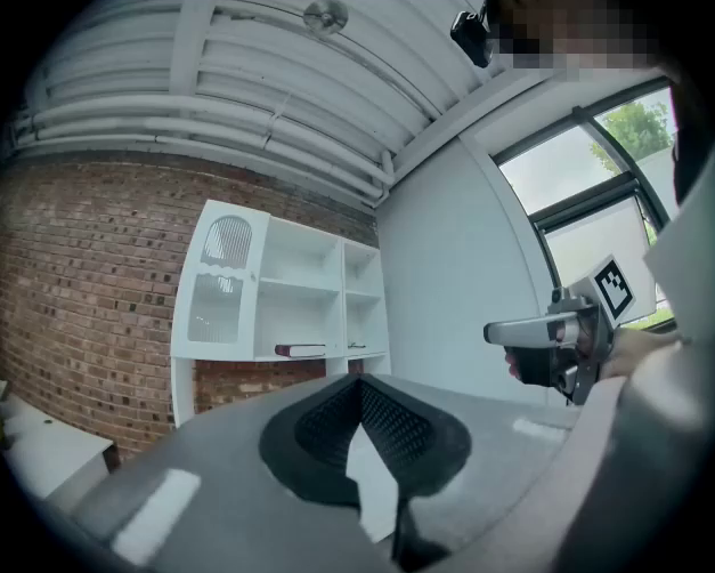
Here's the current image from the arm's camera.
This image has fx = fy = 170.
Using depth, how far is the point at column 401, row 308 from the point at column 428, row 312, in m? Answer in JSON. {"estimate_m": 0.225}
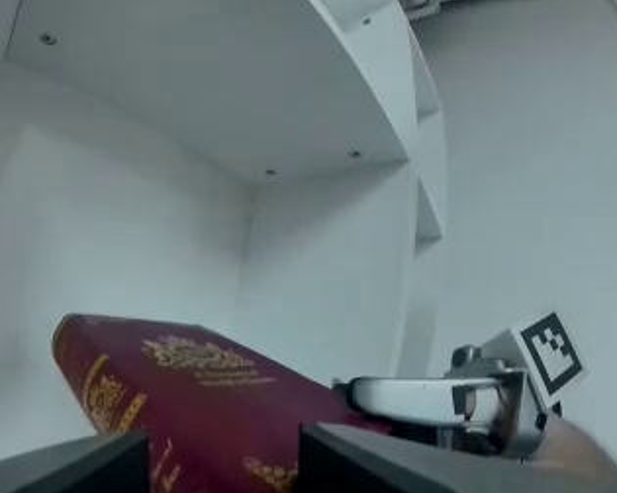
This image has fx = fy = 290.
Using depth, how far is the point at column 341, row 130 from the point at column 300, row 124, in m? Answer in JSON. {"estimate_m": 0.044}
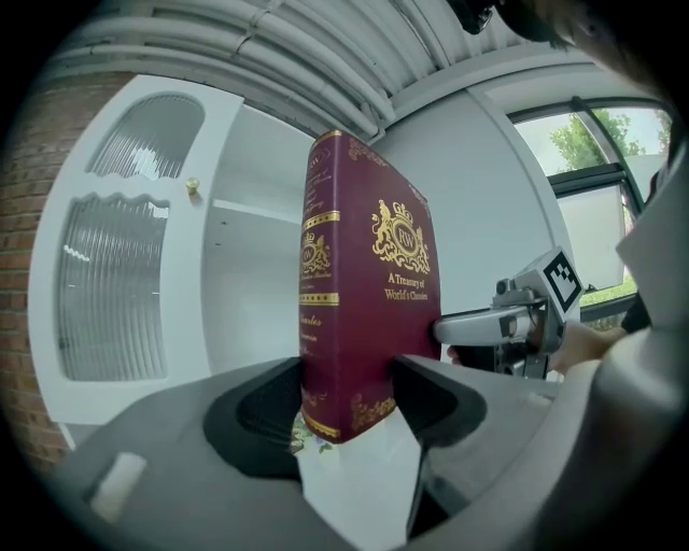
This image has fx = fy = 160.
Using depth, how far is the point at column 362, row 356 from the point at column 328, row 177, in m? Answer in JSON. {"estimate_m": 0.103}
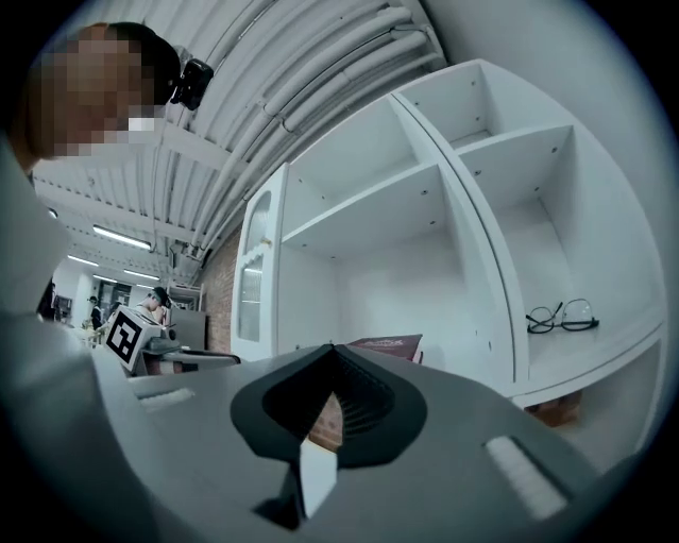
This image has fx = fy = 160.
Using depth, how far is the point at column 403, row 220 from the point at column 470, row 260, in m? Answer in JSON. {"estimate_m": 0.175}
